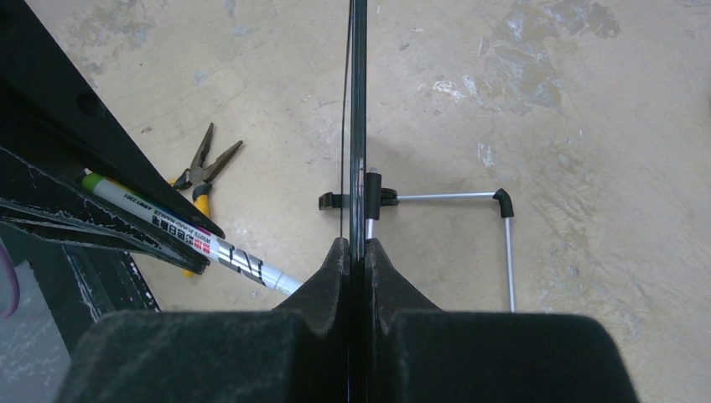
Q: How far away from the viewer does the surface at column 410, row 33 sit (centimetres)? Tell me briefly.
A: Looking through the camera, the surface at column 410, row 33 is about 36.9 centimetres away.
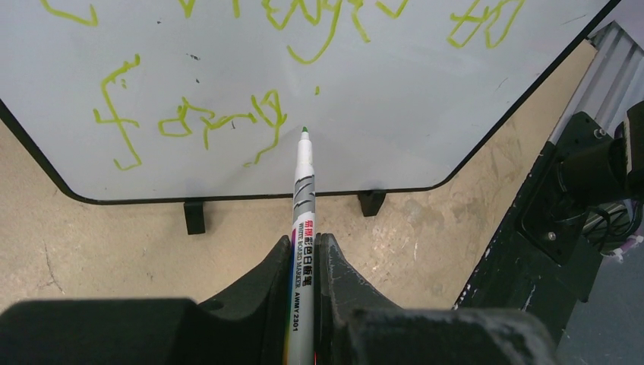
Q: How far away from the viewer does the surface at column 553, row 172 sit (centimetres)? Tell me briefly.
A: Looking through the camera, the surface at column 553, row 172 is about 37.4 centimetres away.
